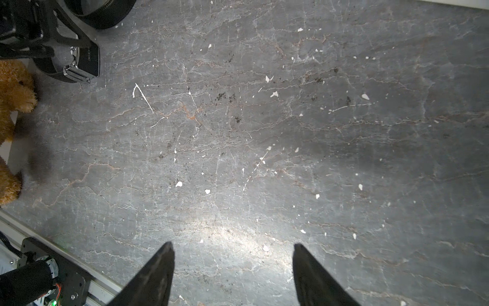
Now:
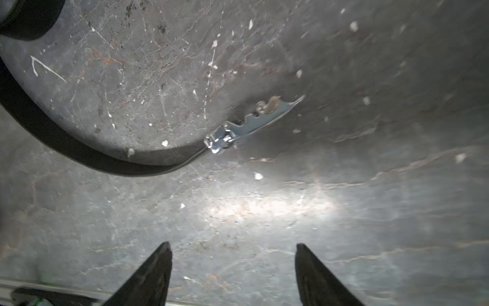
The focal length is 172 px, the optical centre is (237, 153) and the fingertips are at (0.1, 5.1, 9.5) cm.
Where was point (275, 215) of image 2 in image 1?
[267, 282]
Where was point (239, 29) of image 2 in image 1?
[288, 148]
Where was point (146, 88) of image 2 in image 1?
[210, 149]
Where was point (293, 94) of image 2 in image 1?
[309, 207]
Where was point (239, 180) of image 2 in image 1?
[250, 244]
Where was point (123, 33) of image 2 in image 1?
[210, 107]
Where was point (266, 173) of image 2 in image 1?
[271, 249]
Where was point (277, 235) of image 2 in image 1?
[263, 297]
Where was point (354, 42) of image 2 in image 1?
[358, 196]
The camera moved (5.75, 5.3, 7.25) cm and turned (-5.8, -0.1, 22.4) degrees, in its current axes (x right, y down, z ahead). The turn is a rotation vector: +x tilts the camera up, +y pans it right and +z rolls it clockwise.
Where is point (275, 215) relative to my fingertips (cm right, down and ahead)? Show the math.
Same point in image 1: (267, 282)
Lens distortion: small, but non-square pixels can throw off triangulation
Depth by eye ≈ 17.8 cm
Right of the camera ≈ 4.0 cm
Down from the camera ≈ 6.1 cm
From the fingertips = (right, down, depth) − fingertips = (4.0, 6.1, 17.8) − (0.1, 5.1, 9.5) = (3.9, 1.0, 8.3) cm
Between the fingers? no
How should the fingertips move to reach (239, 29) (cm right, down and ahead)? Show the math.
Same point in image 1: (288, 148)
Lens distortion: small, but non-square pixels can throw off triangulation
Depth by eye ≈ 16.2 cm
Right of the camera ≈ 0.2 cm
Down from the camera ≈ -10.9 cm
From the fingertips = (right, down, depth) − fingertips = (0.2, -10.9, 16.2) − (0.1, 5.1, 9.5) = (0.1, -16.0, 6.7) cm
Between the fingers? no
